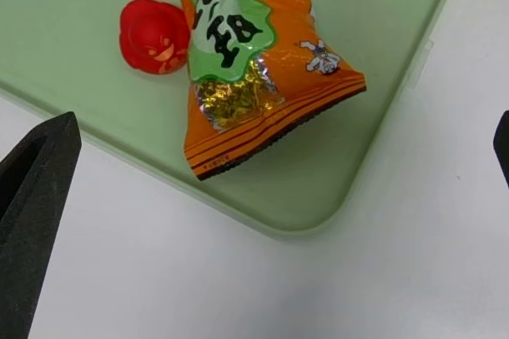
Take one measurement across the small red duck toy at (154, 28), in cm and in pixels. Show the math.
True size ≈ 4.6 cm
Edge pixels: (154, 0), (154, 74)
Size in the image = 74 - 0 = 74 px
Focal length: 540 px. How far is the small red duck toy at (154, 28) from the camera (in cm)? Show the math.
Distance from the camera = focal length · true size / size in the image = 540 · 4.6 / 74 = 33.6 cm
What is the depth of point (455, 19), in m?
0.31
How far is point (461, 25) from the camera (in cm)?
31.1
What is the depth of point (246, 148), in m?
0.29
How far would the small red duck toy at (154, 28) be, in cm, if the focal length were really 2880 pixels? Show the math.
Distance from the camera = focal length · true size / size in the image = 2880 · 4.6 / 74 = 179.0 cm
